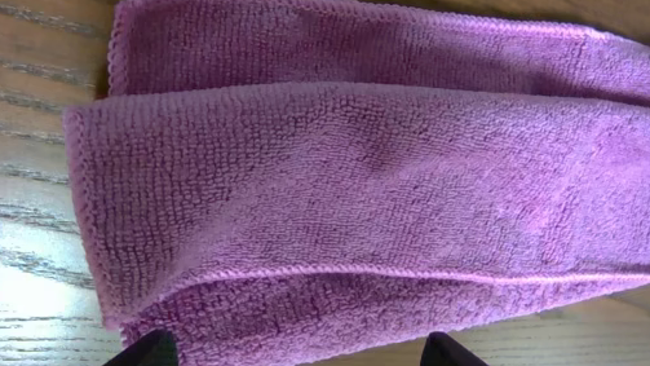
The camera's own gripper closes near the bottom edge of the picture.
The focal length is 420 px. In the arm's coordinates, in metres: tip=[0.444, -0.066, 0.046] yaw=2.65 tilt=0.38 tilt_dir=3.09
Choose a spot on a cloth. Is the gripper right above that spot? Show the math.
Cloth: pixel (374, 175)
Spot straight below the gripper: (250, 277)
Error right in the image ≈ 0.043 m
Error up in the image ≈ 0.028 m
Image right, in the arm's axes = (cos(yaw), sin(yaw)) = (cos(2.65), sin(2.65)) = (-0.882, 0.472)
Image up, in the arm's axes = (-sin(yaw), cos(yaw)) = (-0.472, -0.882)
Move = error right × image right + error up × image up = 0.043 × (-0.882, 0.472) + 0.028 × (-0.472, -0.882) = (-0.051, -0.004) m
Target = tip + move = (0.444, -0.066) + (-0.051, -0.004) = (0.393, -0.070) m
Distance to move = √((-0.051)² + (-0.004)²) = 0.051 m
Lined up (within 0.02 m)? 0.051 ≥ 0.02, so no
